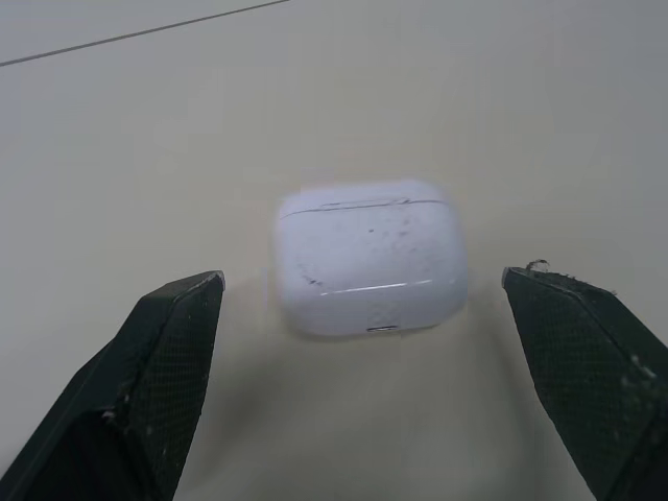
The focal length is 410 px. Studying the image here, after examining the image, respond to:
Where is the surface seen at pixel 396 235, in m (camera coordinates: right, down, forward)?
(0.014, -0.004, 0.100)

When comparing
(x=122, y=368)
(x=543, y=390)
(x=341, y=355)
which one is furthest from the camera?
(x=341, y=355)

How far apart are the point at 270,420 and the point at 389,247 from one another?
0.048m

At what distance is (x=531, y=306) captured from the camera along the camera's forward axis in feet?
0.282

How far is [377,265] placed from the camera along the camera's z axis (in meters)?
0.096

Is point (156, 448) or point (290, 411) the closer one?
point (156, 448)

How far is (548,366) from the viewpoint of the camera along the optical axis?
0.262 feet

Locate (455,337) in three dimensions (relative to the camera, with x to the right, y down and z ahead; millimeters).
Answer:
(30, 22, 105)

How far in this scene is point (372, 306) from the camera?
0.097 m

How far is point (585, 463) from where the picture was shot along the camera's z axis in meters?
0.069

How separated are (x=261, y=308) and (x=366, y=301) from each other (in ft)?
0.097

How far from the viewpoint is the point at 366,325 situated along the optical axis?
0.330ft

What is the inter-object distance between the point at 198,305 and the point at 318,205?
0.130 ft

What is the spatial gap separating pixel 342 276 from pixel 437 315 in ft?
0.085

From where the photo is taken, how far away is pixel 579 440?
2.78 inches

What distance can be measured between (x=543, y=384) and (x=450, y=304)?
26 millimetres

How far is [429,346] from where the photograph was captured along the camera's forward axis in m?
0.104

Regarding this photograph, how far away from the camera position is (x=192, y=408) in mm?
77

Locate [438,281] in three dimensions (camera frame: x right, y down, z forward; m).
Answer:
(0.024, 0.007, 0.096)

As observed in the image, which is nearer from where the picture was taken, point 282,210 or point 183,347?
point 183,347

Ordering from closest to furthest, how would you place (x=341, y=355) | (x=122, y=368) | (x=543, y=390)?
1. (x=122, y=368)
2. (x=543, y=390)
3. (x=341, y=355)

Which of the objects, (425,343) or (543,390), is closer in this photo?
(543,390)
